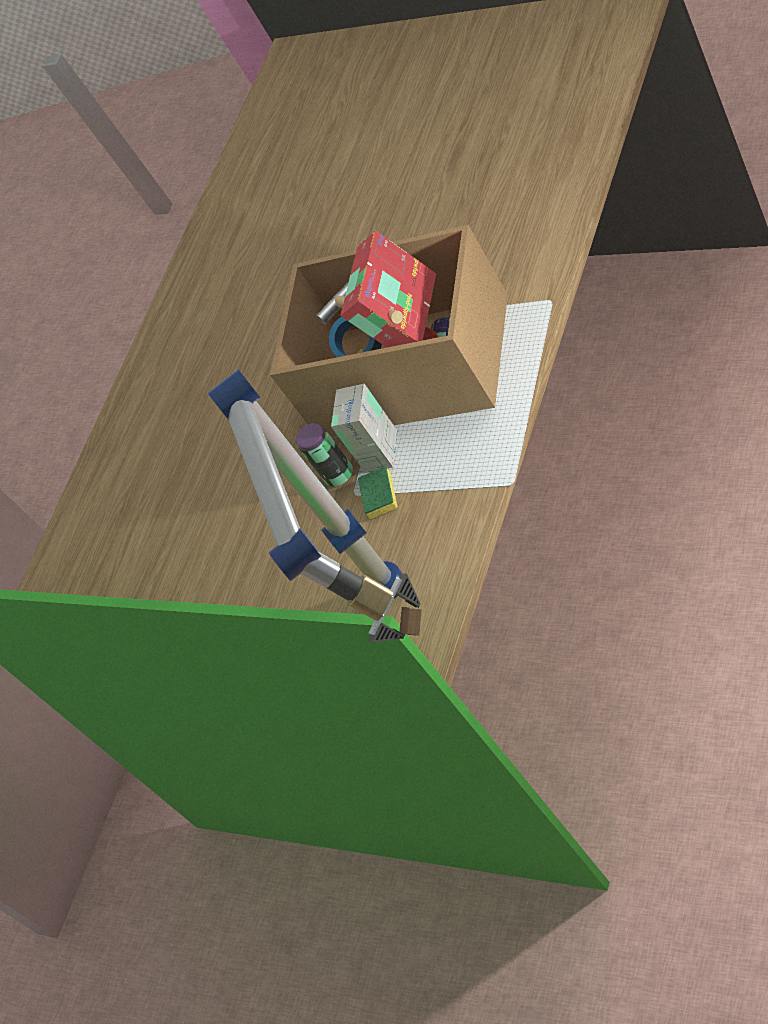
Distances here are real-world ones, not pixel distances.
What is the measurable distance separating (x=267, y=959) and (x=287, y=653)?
118.7cm

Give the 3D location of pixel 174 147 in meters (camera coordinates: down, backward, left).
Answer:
(-1.306, -6.027, 0.751)

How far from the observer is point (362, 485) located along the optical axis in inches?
132.69

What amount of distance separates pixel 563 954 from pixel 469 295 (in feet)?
4.750

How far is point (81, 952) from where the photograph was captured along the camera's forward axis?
13.816 ft

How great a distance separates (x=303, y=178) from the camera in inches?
160.00

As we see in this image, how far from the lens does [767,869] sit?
357.2 centimetres

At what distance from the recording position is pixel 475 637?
4.240 metres

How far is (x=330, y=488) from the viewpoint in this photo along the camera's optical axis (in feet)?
11.296

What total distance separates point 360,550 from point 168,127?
3.429 meters

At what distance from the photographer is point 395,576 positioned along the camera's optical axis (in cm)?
319.1

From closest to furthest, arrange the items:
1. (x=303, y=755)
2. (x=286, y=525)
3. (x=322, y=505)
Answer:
(x=286, y=525) → (x=322, y=505) → (x=303, y=755)

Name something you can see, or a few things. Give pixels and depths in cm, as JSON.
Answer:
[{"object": "box", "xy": [388, 290], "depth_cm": 329.2}, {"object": "sponge", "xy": [377, 492], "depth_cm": 334.2}]

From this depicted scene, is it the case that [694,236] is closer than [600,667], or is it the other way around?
[600,667]

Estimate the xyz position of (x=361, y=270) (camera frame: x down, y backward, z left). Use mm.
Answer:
(-473, -3294, 44)

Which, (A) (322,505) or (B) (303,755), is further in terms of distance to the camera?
(B) (303,755)

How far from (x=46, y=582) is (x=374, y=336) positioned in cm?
94.0

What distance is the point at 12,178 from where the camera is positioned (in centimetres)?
636.9
